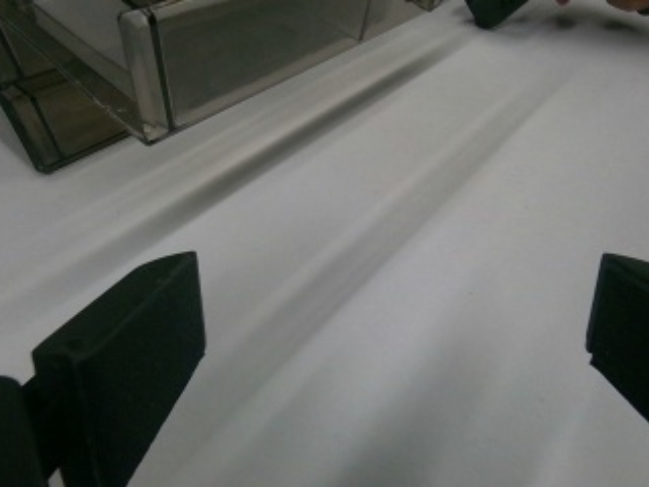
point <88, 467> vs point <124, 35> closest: point <88, 467>
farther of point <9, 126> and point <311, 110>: point <311, 110>
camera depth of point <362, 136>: 22.0 centimeters
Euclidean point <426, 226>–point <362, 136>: 6.2 centimeters
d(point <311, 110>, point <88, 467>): 19.5 centimeters
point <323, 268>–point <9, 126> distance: 13.1 centimeters
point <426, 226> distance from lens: 18.6 centimeters
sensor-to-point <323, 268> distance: 16.7 centimeters
